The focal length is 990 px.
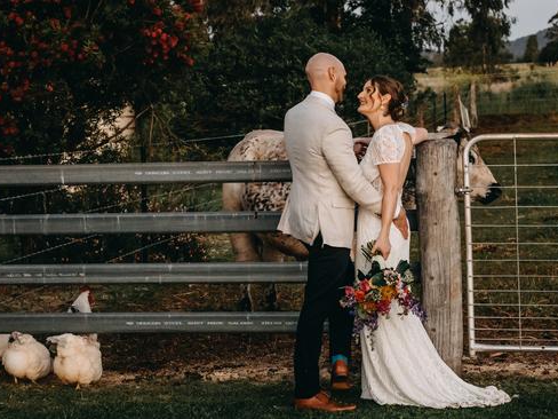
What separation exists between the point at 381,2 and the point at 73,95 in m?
19.8

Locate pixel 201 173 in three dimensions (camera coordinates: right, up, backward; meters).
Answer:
(-0.52, 0.24, -6.62)

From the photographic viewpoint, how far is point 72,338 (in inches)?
261

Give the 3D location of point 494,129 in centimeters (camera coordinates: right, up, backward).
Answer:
(658, 243, -3036)

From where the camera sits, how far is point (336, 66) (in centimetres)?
573

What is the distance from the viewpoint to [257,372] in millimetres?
6924

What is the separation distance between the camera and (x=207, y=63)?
839 inches

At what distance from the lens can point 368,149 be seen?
5948 millimetres

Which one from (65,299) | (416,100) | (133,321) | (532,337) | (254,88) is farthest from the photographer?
(416,100)

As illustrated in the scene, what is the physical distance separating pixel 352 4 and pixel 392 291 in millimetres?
23762

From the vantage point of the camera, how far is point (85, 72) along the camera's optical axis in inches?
378

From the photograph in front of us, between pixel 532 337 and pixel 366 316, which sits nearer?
pixel 366 316

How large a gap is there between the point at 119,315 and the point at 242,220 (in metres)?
1.05

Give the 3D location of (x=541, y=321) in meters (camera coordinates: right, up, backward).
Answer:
(2.23, -0.95, -8.45)

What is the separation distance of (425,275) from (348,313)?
592 millimetres

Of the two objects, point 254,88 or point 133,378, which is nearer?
point 133,378

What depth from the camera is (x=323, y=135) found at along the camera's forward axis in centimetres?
554

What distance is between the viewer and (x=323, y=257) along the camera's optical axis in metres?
5.77

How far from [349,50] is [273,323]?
52.0 feet

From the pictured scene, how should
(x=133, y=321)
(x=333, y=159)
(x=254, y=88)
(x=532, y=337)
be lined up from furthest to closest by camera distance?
(x=254, y=88) > (x=532, y=337) > (x=133, y=321) > (x=333, y=159)

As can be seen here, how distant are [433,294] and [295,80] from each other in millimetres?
14273

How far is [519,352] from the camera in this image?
7340 mm
